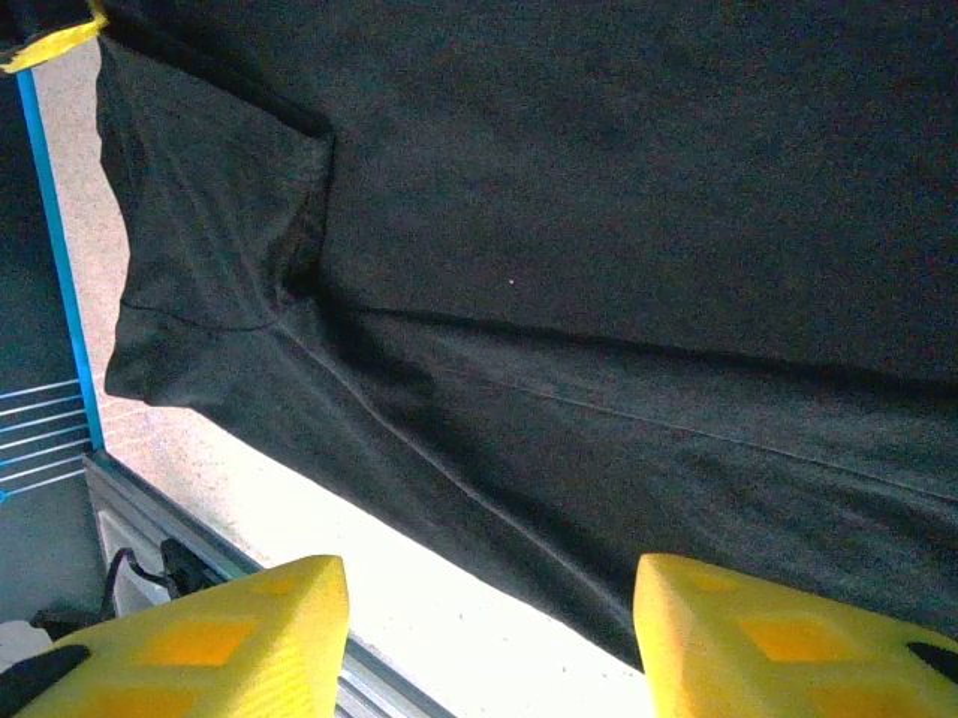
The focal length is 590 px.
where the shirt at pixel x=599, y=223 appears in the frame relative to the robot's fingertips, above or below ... above
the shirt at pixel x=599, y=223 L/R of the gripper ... right
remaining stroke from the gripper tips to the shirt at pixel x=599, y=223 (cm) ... 13.6
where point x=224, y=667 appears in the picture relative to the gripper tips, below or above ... below
